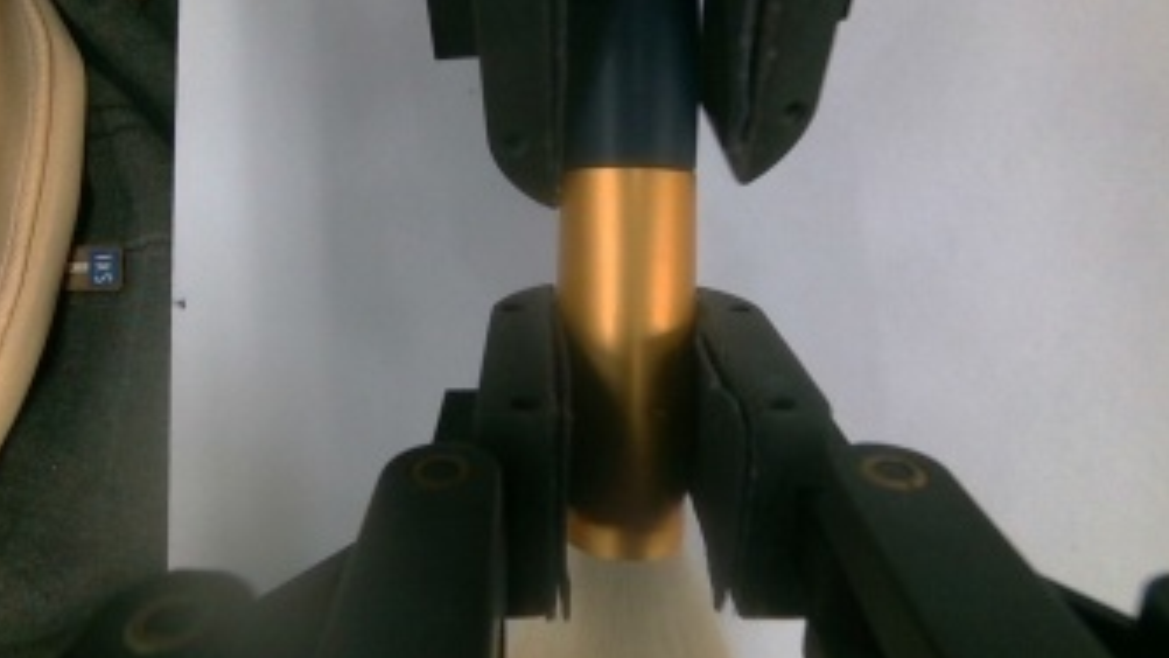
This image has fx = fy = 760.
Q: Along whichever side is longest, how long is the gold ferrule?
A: approx. 4.1 centimeters
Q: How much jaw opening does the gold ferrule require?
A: approx. 1.3 centimeters
